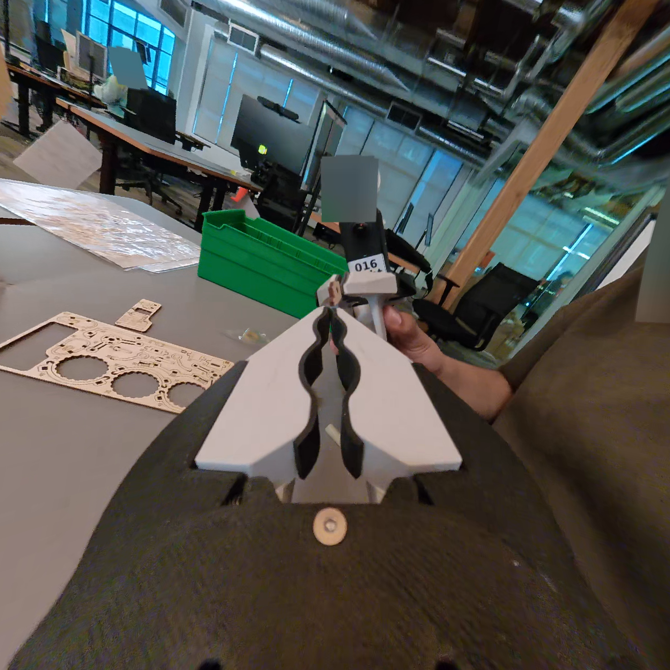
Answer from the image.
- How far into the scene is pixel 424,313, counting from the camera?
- Approx. 220.7 centimeters
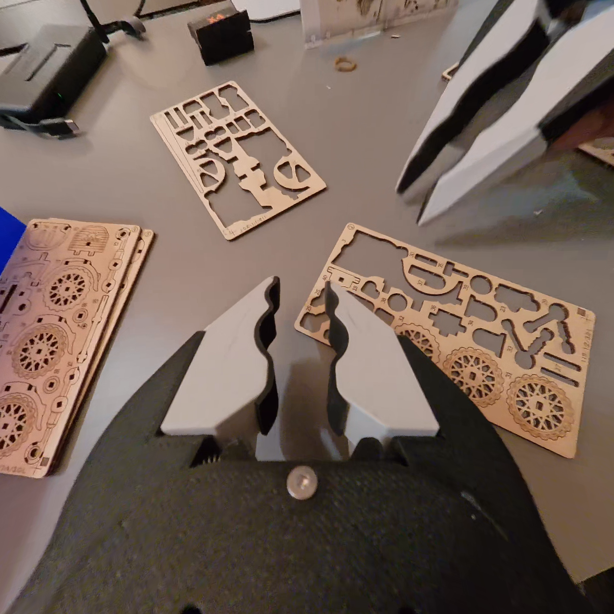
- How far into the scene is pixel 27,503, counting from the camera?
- Approx. 14.1 centimeters
